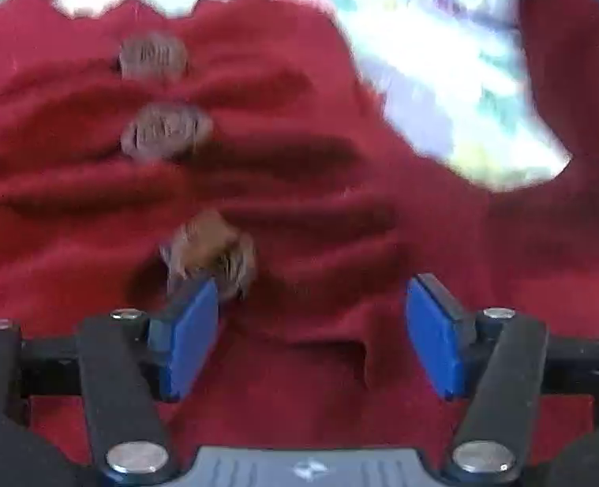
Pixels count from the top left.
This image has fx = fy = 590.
Q: What is the distance between the camera and the spot at pixel (406, 438), in inches? Format: JSON
A: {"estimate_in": 9.0}
Q: Could you estimate how far the spot at pixel (552, 159) is from the camera, in inches? Format: JSON
A: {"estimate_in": 18.5}
Q: Please report the distance between the lens and the spot at pixel (333, 145). I need it in inches. Format: JSON
A: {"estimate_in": 13.3}
